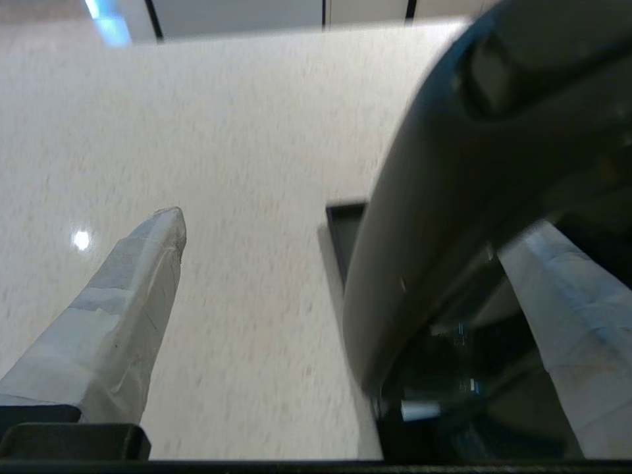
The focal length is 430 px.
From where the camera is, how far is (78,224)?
0.35m

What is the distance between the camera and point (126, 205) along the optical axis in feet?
1.19

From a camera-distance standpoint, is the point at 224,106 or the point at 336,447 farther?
the point at 224,106

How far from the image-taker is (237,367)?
280 millimetres

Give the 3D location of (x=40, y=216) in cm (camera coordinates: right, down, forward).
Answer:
(-23.3, -1.7, 35.5)

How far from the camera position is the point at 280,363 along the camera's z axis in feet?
0.93

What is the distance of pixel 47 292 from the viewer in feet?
1.02

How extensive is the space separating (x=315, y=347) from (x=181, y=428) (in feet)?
0.32

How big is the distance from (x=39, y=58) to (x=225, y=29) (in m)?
1.40

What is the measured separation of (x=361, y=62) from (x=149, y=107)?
23.6cm

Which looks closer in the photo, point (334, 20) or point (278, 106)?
point (278, 106)

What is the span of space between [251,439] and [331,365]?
6.7cm

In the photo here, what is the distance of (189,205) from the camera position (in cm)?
36.3

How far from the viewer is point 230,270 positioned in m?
0.32

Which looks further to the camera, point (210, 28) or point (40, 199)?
point (210, 28)

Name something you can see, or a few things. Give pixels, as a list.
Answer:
- handle (446, 198)

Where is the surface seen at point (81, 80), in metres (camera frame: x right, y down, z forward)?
(-0.258, -0.172, 0.467)

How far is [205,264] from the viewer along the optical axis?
32.8 cm
